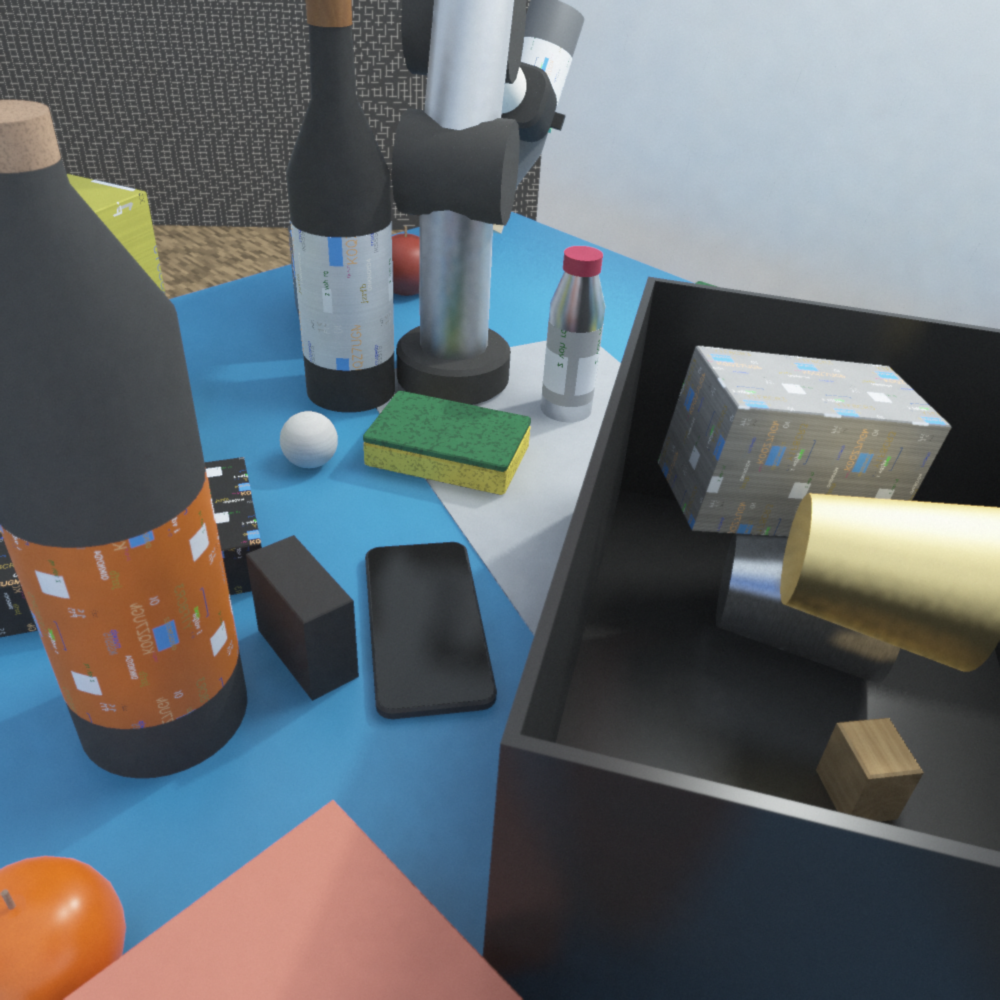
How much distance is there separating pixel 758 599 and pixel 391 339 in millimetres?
381

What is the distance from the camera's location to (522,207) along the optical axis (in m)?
3.200

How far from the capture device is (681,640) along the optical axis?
541 mm

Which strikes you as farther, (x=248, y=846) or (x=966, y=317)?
(x=966, y=317)

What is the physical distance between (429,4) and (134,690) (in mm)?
531

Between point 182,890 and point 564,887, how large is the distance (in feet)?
0.653

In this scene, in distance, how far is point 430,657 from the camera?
0.515 metres

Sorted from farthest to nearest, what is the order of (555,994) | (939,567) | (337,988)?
(939,567) > (555,994) > (337,988)

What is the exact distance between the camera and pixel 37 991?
322 millimetres

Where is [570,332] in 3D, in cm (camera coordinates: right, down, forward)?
(5.5, -13.2, 69.1)

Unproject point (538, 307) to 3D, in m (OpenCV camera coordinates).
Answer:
(0.040, -0.202, 0.921)

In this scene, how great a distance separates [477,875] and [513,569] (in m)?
0.217

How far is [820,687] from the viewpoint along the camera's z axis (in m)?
0.516

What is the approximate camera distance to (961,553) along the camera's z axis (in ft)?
1.317

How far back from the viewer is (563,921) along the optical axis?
0.322 meters

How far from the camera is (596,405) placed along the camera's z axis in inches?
30.12

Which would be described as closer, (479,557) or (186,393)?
(186,393)

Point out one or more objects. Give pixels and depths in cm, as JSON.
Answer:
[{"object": "box", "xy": [791, 438], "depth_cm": 45.6}, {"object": "block", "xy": [869, 770], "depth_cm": 42.1}]
